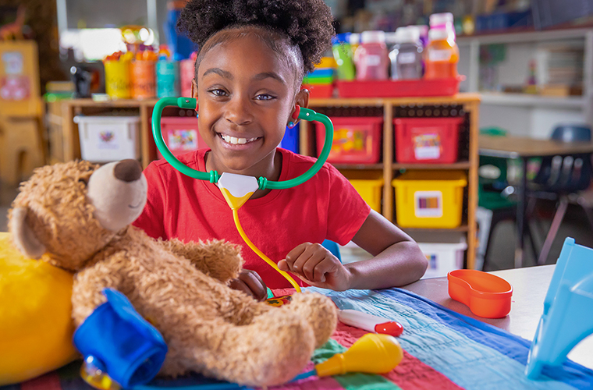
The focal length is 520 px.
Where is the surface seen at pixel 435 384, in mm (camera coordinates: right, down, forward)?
(142, 193, 525)

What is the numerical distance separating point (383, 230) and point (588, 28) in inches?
130

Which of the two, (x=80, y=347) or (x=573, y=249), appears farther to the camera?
(x=573, y=249)

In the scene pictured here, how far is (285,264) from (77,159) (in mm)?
319

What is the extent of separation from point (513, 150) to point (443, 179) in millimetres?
571

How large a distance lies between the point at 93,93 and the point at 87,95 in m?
0.05

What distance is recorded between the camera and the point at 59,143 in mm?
4742

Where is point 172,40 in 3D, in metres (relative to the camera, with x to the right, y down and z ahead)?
(-0.59, -0.74, 2.48)

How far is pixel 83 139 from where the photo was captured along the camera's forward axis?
2.28m

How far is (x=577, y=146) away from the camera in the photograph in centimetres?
269

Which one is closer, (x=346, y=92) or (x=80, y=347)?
(x=80, y=347)

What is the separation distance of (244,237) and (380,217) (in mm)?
427

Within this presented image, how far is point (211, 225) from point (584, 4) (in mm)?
3650

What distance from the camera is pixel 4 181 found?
511 cm

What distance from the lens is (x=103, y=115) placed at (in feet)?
7.97

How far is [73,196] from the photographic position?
0.47 metres

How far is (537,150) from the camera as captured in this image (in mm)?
2510

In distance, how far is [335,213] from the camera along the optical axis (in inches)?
39.9

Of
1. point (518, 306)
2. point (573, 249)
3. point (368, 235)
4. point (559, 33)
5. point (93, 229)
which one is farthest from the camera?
point (559, 33)

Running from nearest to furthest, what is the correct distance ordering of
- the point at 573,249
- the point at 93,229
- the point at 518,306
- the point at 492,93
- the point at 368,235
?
1. the point at 93,229
2. the point at 573,249
3. the point at 518,306
4. the point at 368,235
5. the point at 492,93

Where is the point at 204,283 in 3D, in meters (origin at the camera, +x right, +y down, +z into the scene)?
(-0.09, 0.09, 0.53)

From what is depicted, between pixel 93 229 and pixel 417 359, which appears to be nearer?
pixel 93 229

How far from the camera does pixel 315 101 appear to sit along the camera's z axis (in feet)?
7.27
